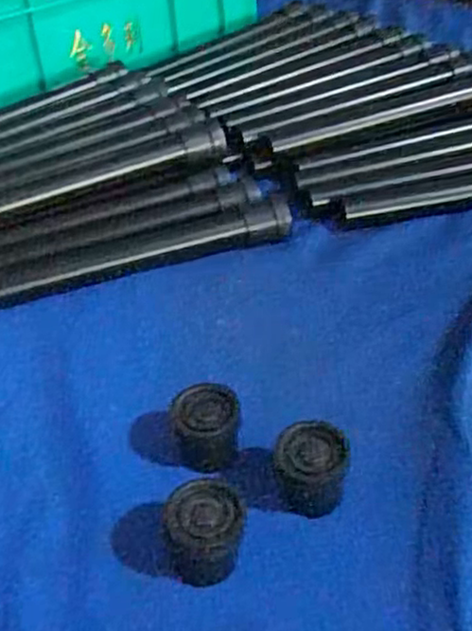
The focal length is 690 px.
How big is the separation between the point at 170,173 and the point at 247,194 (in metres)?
0.065

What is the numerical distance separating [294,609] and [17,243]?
0.328m

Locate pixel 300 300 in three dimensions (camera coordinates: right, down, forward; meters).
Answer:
(0.043, -0.010, 0.464)

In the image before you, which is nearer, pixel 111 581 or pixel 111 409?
pixel 111 581

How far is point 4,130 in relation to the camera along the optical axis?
59.8 cm

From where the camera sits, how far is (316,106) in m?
0.609

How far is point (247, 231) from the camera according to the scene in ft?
1.679

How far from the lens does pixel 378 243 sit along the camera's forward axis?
508 mm

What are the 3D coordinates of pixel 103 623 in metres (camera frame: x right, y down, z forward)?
(-0.057, 0.132, 0.317)

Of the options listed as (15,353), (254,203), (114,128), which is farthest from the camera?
(114,128)

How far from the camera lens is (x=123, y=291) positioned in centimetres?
48.9

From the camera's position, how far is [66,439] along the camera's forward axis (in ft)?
1.296

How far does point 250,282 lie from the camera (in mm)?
484

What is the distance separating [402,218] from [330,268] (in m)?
0.083

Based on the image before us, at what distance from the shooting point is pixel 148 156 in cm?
54.4

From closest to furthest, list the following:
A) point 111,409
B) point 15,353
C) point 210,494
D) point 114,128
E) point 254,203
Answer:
point 210,494 → point 111,409 → point 15,353 → point 254,203 → point 114,128

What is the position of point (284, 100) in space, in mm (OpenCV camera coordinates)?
(44, -197, 618)

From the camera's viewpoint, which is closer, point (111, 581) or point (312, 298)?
point (111, 581)

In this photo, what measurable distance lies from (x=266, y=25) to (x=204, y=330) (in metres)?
0.458

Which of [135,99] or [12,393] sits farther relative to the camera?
[135,99]

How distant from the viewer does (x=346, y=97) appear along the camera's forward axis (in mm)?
613

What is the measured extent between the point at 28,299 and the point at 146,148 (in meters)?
0.159

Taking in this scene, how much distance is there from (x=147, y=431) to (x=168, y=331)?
0.272 ft
